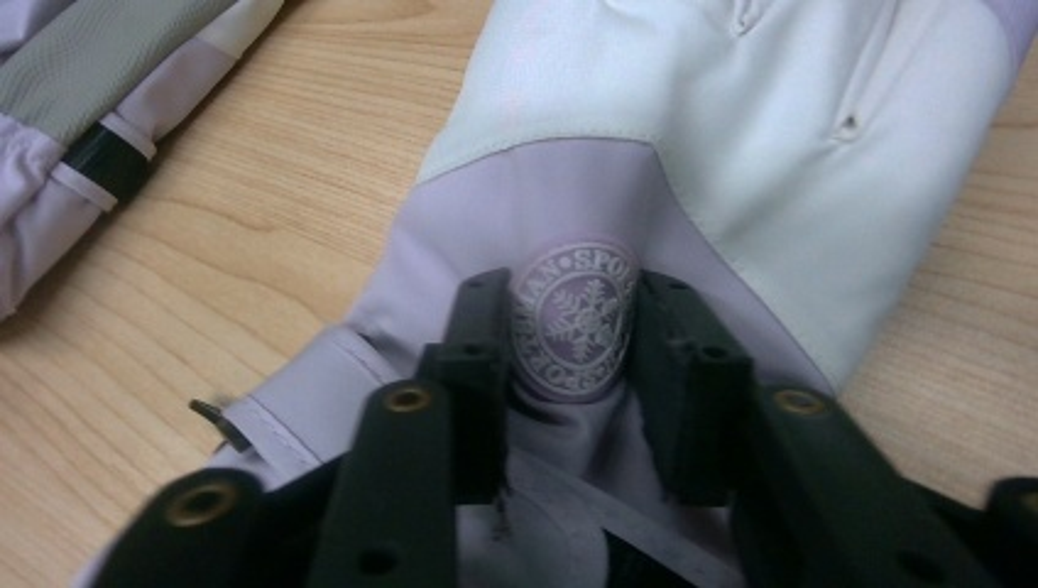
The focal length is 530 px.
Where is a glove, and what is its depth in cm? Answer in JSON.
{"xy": [679, 140], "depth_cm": 8.7}
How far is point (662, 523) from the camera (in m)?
0.081
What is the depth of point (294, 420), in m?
0.086
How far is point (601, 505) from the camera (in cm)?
8.0
